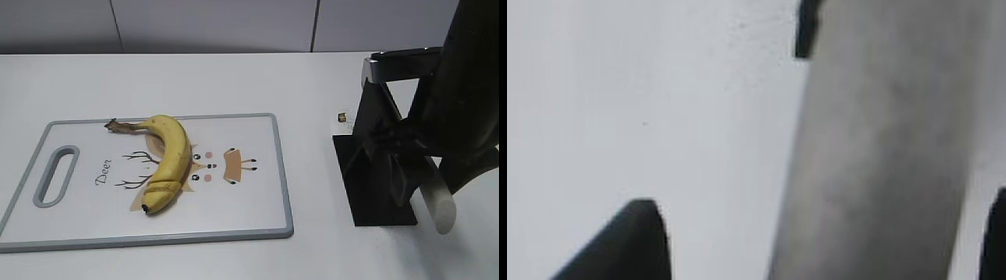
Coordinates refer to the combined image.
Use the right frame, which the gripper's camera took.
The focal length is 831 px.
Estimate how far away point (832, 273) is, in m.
0.079
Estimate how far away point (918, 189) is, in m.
0.076
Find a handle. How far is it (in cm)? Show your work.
Pixel: (884, 140)
Opposite edges: (803, 104), (970, 138)
Size in the image = sqrt((970 - 803)^2 + (138 - 104)^2) = 170 px
Actual size ≈ 1.6 cm
Distance = focal length * actual size / size in the image = 831 * 1.6 / 170 = 7.8 cm
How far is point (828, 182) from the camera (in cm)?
7.7
